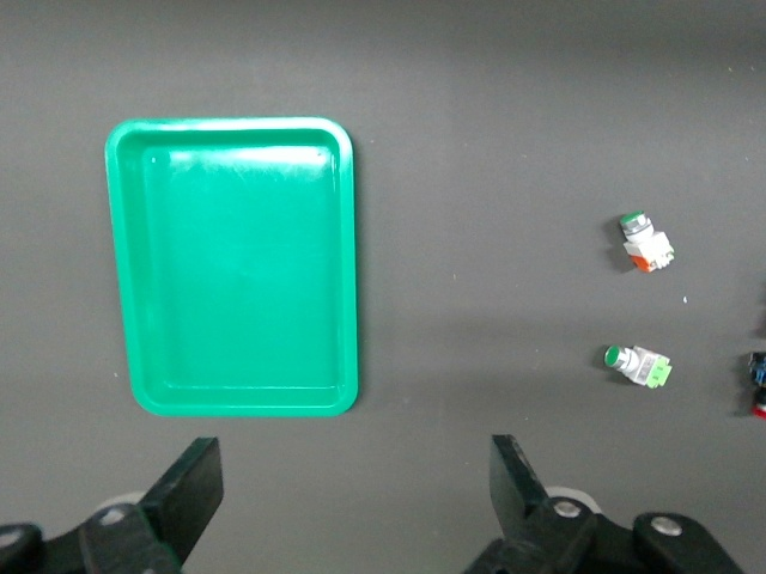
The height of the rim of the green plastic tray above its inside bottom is 29 millimeters.
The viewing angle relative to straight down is 10 degrees.
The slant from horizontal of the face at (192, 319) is 0 degrees.
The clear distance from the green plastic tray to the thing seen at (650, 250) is 288 millimeters.
